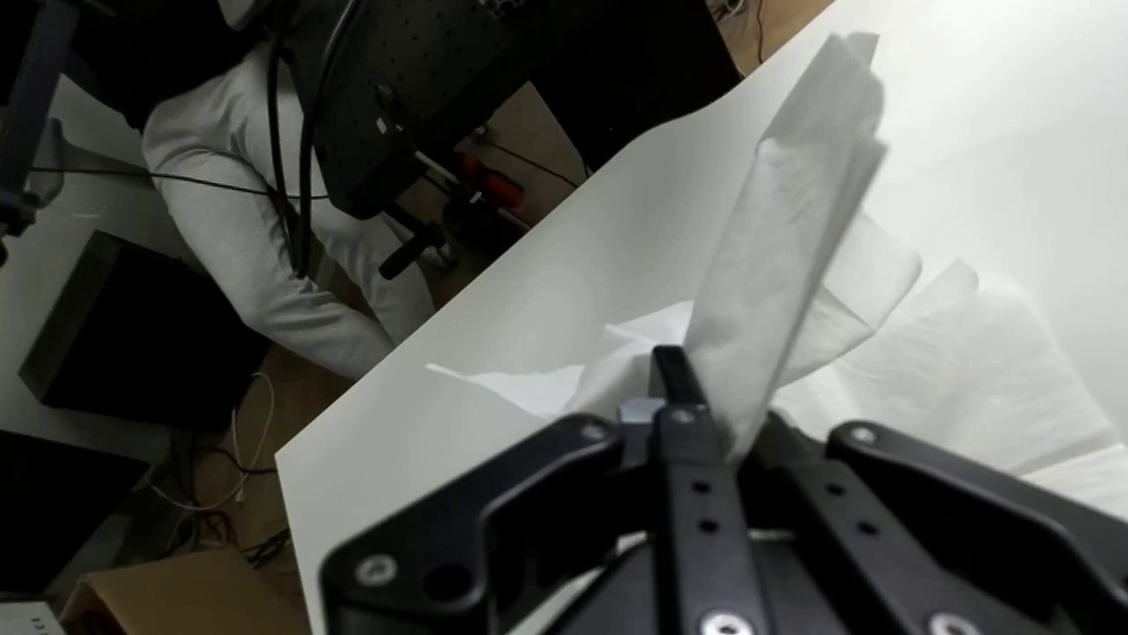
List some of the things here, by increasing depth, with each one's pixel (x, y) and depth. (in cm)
cardboard box: [211, 593]; 128.2 cm
black box: [55, 496]; 172.0 cm
black box: [134, 332]; 172.7 cm

